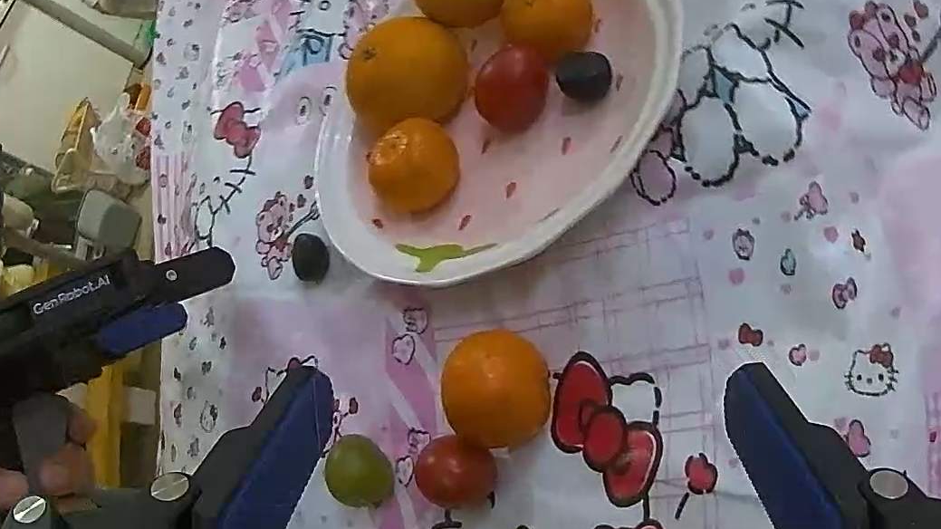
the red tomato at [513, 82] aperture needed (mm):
33
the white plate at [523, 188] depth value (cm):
24.4
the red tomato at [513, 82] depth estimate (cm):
24.0
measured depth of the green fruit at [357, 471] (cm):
21.3
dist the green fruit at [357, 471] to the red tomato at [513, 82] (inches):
7.1
